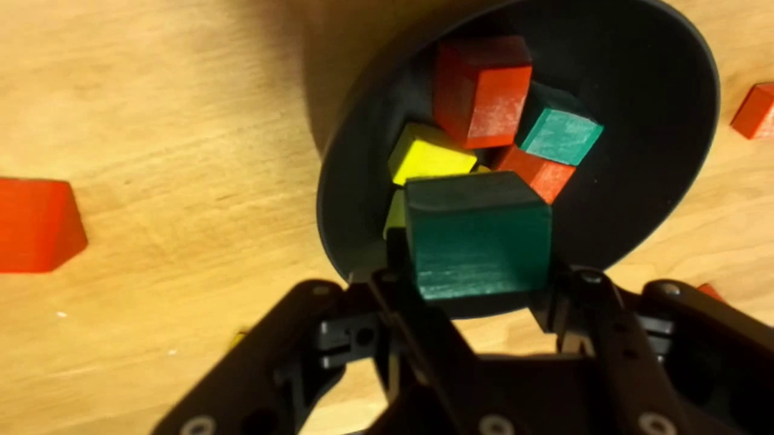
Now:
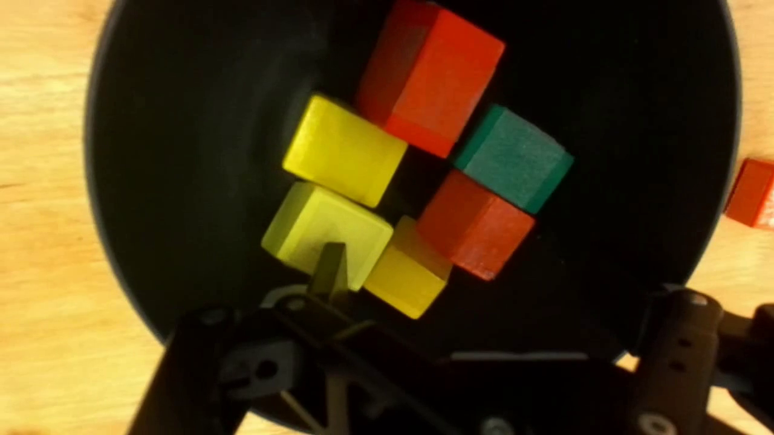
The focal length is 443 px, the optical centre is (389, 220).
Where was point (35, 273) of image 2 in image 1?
[250, 243]
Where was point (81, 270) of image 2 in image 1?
[278, 236]
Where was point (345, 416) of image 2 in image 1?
on the gripper
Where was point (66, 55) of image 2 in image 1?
[258, 112]
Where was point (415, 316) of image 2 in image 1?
hidden
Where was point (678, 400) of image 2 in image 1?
on the gripper
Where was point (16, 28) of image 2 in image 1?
[223, 101]
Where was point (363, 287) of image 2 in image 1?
hidden
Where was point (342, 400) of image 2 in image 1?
on the gripper
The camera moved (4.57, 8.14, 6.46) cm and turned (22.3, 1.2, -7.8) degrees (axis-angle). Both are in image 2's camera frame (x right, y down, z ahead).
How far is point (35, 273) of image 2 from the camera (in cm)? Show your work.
Same point in image 1: (250, 243)
Lens distortion: small
Corrected for the turn = (250, 243) rotated by (-22.3, -1.2, 7.8) degrees = (211, 406)
Parallax in x = 211 - 35 = 176 px
Pixels from centre = 211 - 389 = -178 px
Depth = (focal length · move right - pixels from centre · move ahead) / parallax = (443 · 4.57 - (-178) · 6.46) / 176 = (2024.51 - (-1149.88)) / 176 = 3174.39 / 176 = 18.0 cm
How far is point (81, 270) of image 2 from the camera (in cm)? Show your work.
Same point in image 1: (278, 236)
Lens distortion: small
Corrected for the turn = (278, 236) rotated by (-22.3, -1.2, 7.8) degrees = (244, 402)
Parallax in x = 244 - 81 = 163 px
Pixels from centre = 244 - 389 = -145 px
Depth = (focal length · move right - pixels from centre · move ahead) / parallax = (443 · 4.57 - (-145) · 6.46) / 163 = (2024.51 - (-936.7)) / 163 = 2961.21 / 163 = 18.2 cm
